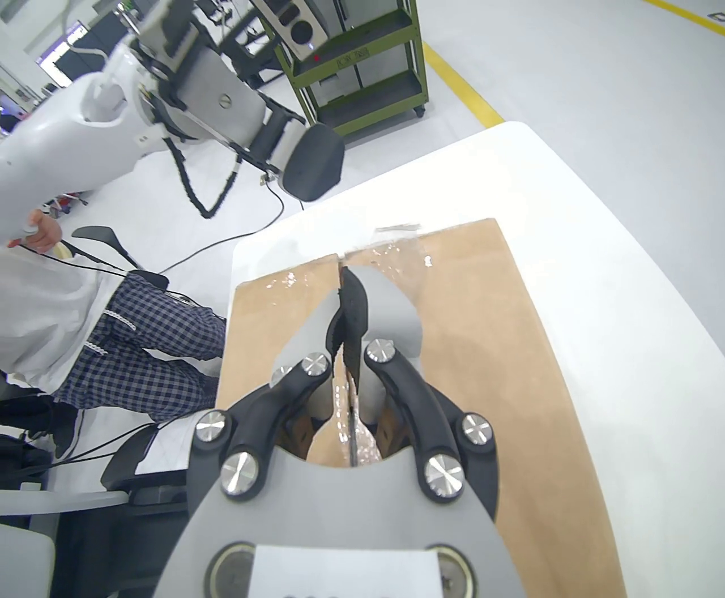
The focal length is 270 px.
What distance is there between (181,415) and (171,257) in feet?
3.89

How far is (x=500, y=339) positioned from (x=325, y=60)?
148.5cm

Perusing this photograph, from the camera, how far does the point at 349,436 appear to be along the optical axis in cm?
16.7

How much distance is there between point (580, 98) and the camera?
1177 millimetres

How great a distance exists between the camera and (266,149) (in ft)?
0.66

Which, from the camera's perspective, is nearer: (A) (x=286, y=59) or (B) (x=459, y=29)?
(A) (x=286, y=59)

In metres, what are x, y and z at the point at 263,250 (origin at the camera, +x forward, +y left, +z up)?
(0.530, 0.181, 0.070)

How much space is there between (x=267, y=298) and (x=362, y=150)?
1477 millimetres

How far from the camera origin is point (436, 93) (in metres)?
1.53

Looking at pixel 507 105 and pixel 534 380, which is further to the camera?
pixel 507 105

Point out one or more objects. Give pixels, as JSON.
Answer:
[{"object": "green cart", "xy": [363, 63]}, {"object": "box", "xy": [481, 340]}]

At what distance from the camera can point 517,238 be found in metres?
0.35

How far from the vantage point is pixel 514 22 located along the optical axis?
5.302 feet

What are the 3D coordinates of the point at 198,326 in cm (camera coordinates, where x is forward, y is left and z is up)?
(76.7, 45.2, -11.8)

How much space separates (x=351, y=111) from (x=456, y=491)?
171.5 centimetres

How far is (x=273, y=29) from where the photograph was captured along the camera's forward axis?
0.20 m

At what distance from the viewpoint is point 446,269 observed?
19.2cm

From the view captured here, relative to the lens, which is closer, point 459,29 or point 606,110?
point 606,110
